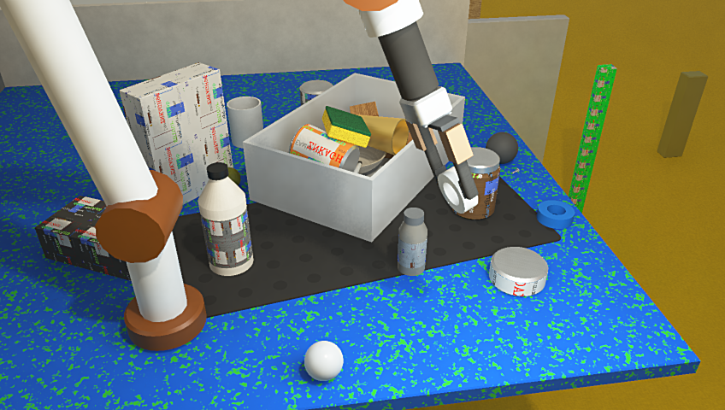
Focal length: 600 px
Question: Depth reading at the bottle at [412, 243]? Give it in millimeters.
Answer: roughly 900 mm

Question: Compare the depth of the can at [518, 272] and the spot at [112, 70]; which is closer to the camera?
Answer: the can at [518, 272]

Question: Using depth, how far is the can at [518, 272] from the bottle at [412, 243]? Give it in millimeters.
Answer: roughly 162 mm

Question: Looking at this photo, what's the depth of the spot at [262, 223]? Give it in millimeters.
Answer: roughly 1053 mm

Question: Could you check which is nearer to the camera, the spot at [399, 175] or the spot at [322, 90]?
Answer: the spot at [399, 175]

